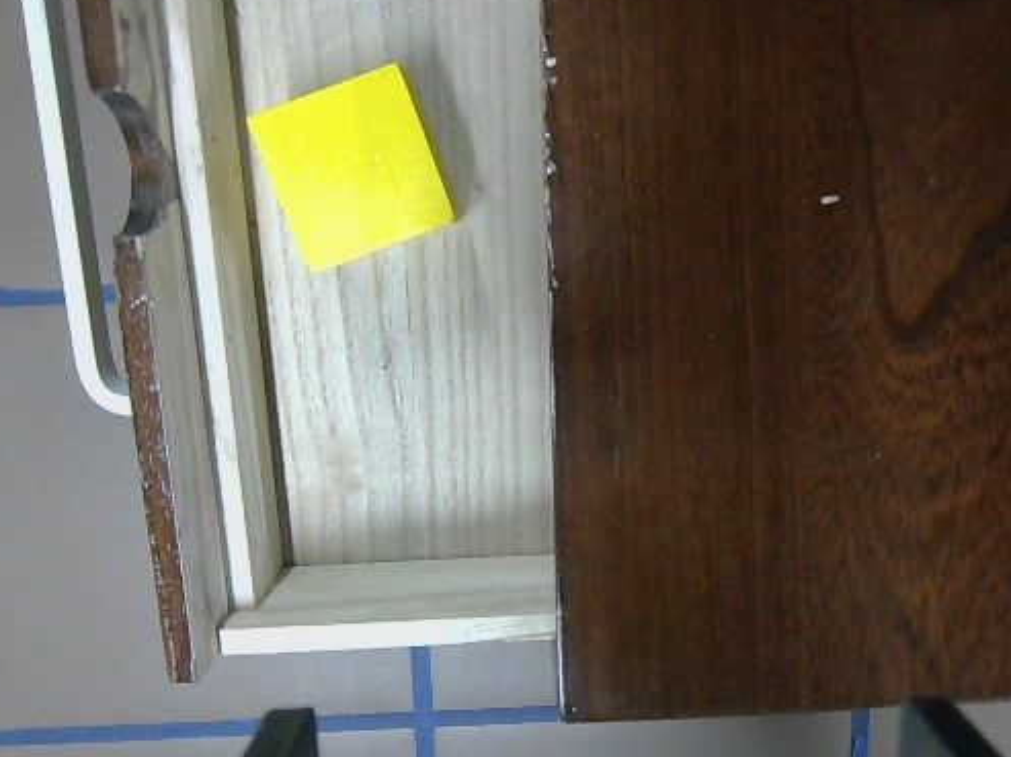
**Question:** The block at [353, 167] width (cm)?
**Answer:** approx. 5.0 centimetres

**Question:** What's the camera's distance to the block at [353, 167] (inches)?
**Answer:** approx. 11.3 inches

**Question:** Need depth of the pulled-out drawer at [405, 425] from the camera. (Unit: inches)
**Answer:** approx. 14.0 inches

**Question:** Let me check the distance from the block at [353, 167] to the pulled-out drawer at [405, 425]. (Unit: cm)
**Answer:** approx. 10.6 centimetres

